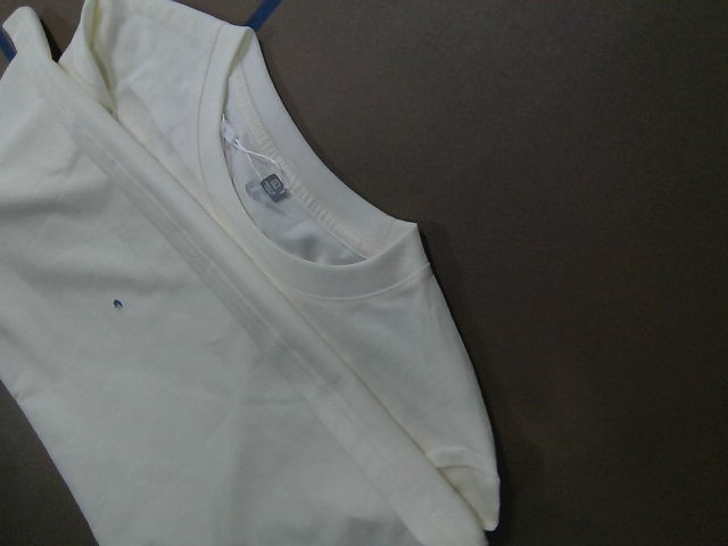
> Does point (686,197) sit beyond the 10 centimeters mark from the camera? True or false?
true
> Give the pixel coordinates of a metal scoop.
not visible
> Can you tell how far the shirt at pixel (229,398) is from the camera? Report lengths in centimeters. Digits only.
35
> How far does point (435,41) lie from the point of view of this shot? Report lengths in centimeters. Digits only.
28
